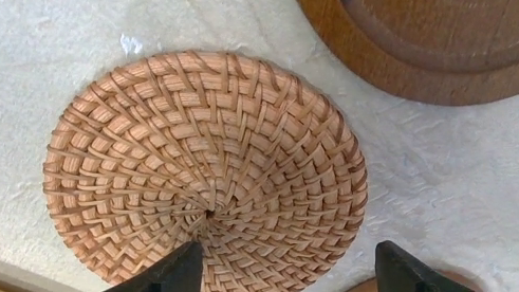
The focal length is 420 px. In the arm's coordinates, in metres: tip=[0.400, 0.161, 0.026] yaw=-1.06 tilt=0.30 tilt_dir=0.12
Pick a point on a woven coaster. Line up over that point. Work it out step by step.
Woven coaster: pixel (212, 148)
Where the gripper would land: (286, 238)
Offset right in the image ≈ -0.023 m
Offset up in the image ≈ 0.039 m
Image right, in the arm's axes = (cos(yaw), sin(yaw)) = (cos(-1.06), sin(-1.06)) = (0.489, -0.872)
Image up, in the arm's axes = (-sin(yaw), cos(yaw)) = (0.872, 0.489)
Move = offset right * image right + offset up * image up = -0.023 * (0.489, -0.872) + 0.039 * (0.872, 0.489) = (0.023, 0.039) m
Target = tip + move = (0.400, 0.161) + (0.023, 0.039) = (0.423, 0.200) m
Length of the move = sqrt(0.023^2 + 0.039^2) = 0.045 m
Already lined up (within 0.02 m)? 0.045 >= 0.02, so no
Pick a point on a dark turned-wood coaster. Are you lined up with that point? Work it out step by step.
Dark turned-wood coaster: pixel (447, 24)
Where the gripper would land: (286, 238)
Offset right in the image ≈ 0.044 m
Offset up in the image ≈ 0.075 m
Image right, in the arm's axes = (cos(yaw), sin(yaw)) = (cos(-1.06), sin(-1.06)) = (0.489, -0.872)
Image up, in the arm's axes = (-sin(yaw), cos(yaw)) = (0.872, 0.489)
Move = offset right * image right + offset up * image up = 0.044 * (0.489, -0.872) + 0.075 * (0.872, 0.489) = (0.087, -0.002) m
Target = tip + move = (0.400, 0.161) + (0.087, -0.002) = (0.487, 0.159) m
Length of the move = sqrt(0.087^2 + (-0.002)^2) = 0.087 m
Lined up (within 0.02 m)? 0.087 >= 0.02, so no
